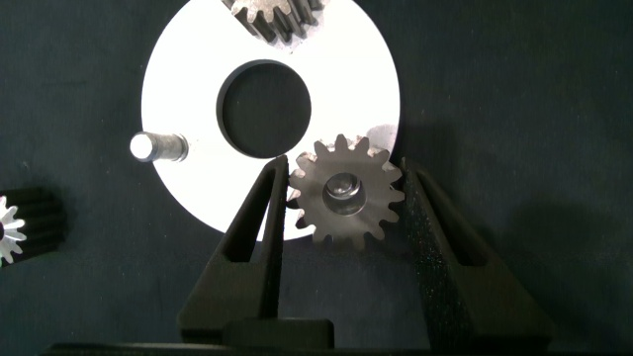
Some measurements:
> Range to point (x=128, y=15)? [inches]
7.0 in
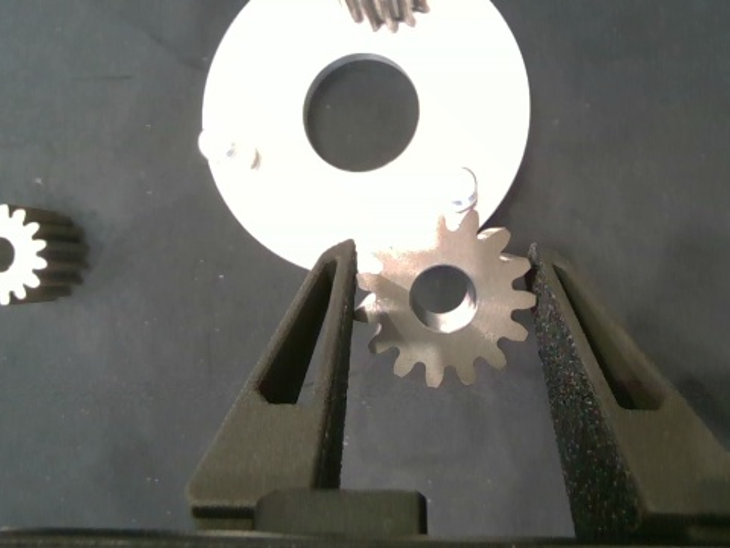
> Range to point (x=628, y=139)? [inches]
7.6 in
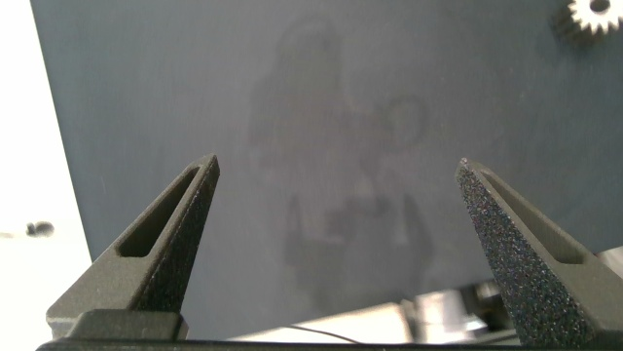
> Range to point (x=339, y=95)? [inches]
11.5 in
